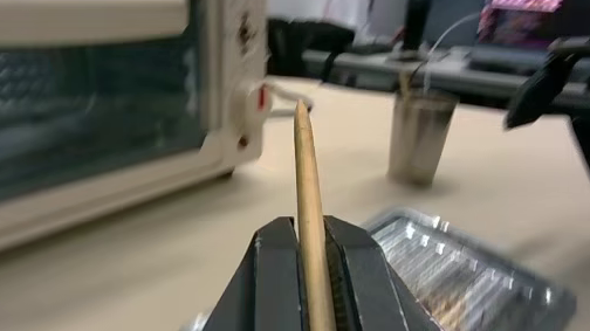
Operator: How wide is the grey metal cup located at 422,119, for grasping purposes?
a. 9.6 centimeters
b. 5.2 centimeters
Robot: b. 5.2 centimeters
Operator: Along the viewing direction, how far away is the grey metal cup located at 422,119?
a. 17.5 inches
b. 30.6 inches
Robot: a. 17.5 inches
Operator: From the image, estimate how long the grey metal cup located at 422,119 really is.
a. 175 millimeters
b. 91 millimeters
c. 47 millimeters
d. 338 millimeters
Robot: b. 91 millimeters
